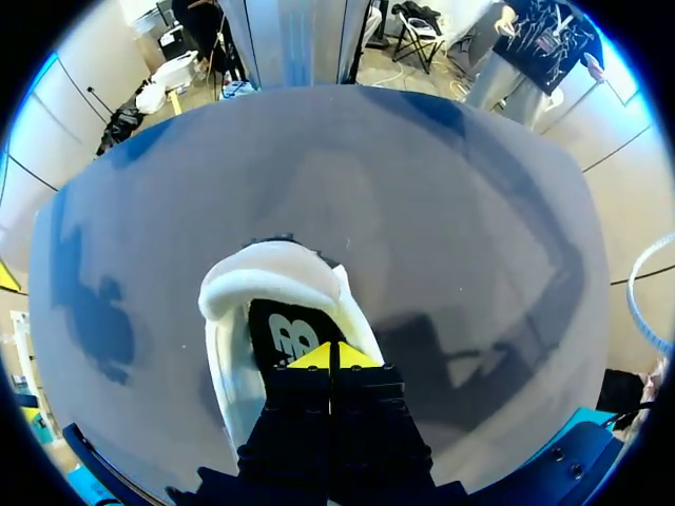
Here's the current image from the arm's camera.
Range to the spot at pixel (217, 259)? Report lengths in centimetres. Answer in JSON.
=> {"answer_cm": 18.2}
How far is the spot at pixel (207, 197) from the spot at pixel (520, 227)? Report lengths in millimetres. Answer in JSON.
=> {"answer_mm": 374}
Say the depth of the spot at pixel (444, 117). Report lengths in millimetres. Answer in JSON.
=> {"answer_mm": 241}
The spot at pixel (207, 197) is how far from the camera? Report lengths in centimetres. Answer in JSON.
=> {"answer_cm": 19.3}
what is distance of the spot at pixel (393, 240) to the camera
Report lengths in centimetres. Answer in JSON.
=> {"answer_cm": 19.8}
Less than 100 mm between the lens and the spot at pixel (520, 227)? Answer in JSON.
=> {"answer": false}
